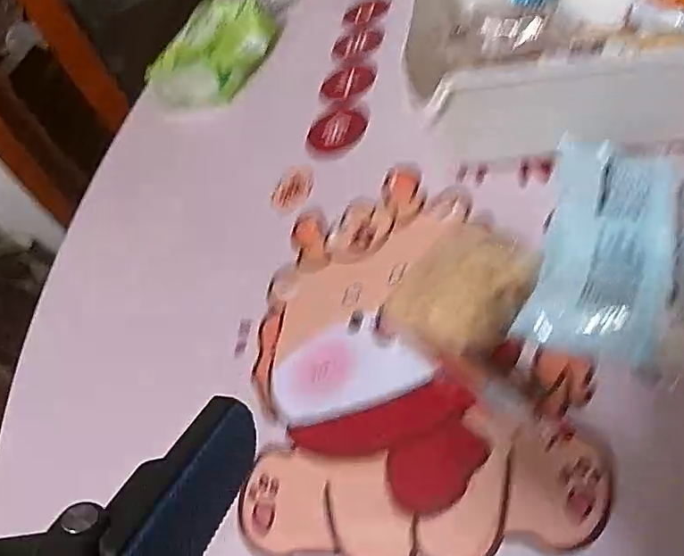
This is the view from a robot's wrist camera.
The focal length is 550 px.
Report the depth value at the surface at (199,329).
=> 38.1 centimetres
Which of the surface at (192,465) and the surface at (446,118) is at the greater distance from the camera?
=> the surface at (446,118)
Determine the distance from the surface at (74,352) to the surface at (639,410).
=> 41.9 centimetres
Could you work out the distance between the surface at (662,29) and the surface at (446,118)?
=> 21.0 centimetres
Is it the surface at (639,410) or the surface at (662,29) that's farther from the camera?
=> the surface at (662,29)
